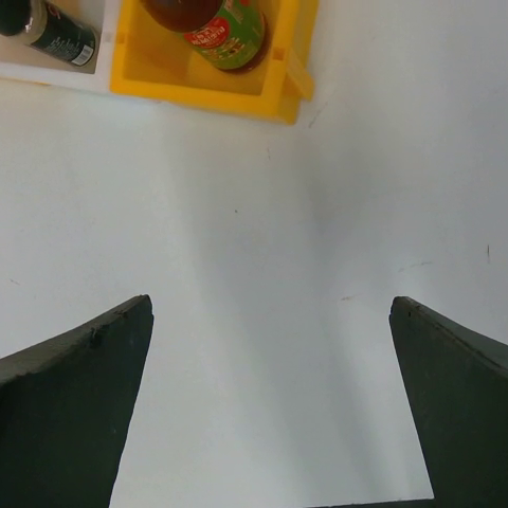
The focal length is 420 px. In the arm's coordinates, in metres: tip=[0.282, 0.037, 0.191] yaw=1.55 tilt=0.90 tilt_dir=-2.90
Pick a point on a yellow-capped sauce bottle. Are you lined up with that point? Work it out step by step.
Yellow-capped sauce bottle: pixel (228, 31)
Spot straight below the gripper: (346, 270)
Gap right in the picture ≈ -0.062 m
Gap up in the picture ≈ 0.156 m
Picture right, in the arm's axes = (cos(yaw), sin(yaw)) = (cos(1.55), sin(1.55)) = (0.021, 1.000)
Picture up, in the arm's axes = (-sin(yaw), cos(yaw)) = (-1.000, 0.021)
Move = gap right × picture right + gap up × picture up = -0.062 × (0.021, 1.000) + 0.156 × (-1.000, 0.021) = (-0.157, -0.059) m
New position = tip + move = (0.282, 0.037) + (-0.157, -0.059) = (0.125, -0.022) m
Distance to move = √((-0.157)² + (-0.059)²) = 0.168 m
Lined up (within 0.02 m)? 0.168 ≥ 0.02, so no
